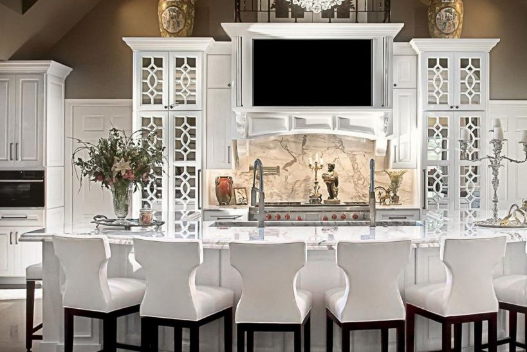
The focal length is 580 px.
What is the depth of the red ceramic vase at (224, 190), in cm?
643.8
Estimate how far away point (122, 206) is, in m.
4.090
